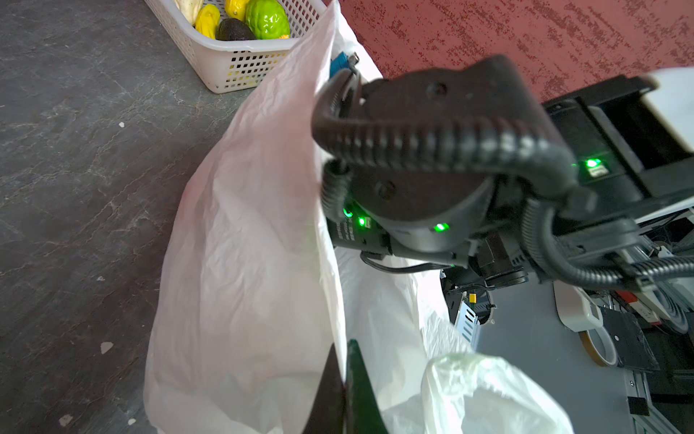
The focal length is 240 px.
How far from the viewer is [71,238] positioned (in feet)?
0.79

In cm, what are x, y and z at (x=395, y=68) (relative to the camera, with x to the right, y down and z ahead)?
(12.4, -33.4, 59.1)

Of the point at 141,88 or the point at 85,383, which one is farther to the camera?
the point at 141,88

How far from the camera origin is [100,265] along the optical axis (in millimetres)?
240

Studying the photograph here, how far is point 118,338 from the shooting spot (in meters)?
0.22

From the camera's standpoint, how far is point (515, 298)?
485 mm

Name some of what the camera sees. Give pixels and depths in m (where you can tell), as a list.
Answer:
- bag [244, 263]
- white perforated basket [232, 68]: 0.346 m

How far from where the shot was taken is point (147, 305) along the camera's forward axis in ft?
0.80

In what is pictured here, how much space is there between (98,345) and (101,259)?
77 mm

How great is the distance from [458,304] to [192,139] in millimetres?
472

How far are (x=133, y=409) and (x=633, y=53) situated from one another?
2.545ft

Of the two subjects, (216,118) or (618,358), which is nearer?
(216,118)

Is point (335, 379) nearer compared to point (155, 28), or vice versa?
point (335, 379)

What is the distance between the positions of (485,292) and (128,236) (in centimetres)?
53.0

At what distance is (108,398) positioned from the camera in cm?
20.5

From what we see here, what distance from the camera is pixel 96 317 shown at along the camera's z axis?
223 millimetres

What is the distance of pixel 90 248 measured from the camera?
0.24 metres

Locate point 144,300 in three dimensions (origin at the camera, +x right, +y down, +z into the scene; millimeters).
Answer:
(-200, 79, 243)
